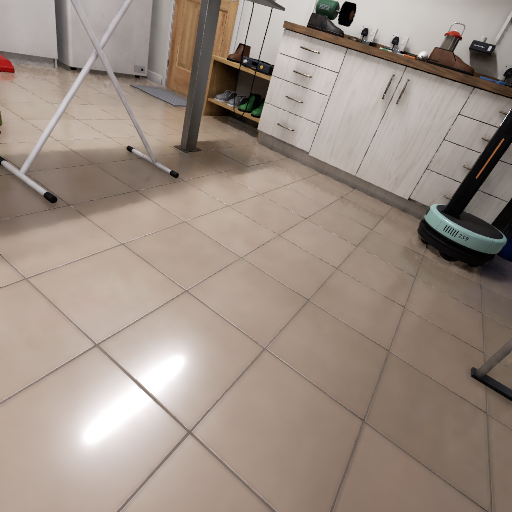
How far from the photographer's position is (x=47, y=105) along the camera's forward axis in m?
2.016

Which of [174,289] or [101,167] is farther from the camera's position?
[101,167]

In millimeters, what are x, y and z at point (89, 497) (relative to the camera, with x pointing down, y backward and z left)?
(400, -522, 276)

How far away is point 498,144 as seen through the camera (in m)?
1.565

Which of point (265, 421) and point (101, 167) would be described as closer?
point (265, 421)

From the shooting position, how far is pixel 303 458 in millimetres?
668

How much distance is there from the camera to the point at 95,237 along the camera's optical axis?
107.4 centimetres

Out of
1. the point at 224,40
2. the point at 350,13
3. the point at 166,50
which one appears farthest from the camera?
the point at 166,50

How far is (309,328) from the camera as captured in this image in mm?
1000

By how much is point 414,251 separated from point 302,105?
53.04 inches

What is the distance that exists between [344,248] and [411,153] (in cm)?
101.5

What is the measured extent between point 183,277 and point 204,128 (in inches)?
76.96

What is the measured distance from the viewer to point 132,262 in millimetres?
1023

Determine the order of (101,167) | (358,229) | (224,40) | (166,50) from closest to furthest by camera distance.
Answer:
(101,167)
(358,229)
(224,40)
(166,50)

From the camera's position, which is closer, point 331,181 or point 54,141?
point 54,141

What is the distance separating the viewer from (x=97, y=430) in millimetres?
604

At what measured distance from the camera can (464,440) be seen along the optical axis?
2.683ft

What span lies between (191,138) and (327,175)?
3.556 ft

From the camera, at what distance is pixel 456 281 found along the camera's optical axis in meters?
1.574

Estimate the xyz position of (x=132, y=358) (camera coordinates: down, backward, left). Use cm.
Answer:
(24.3, -74.7, 29.3)

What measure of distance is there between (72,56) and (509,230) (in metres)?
3.845

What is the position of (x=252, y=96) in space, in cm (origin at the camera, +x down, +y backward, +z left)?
(-145.1, -286.3, 3.2)

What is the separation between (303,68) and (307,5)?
785mm
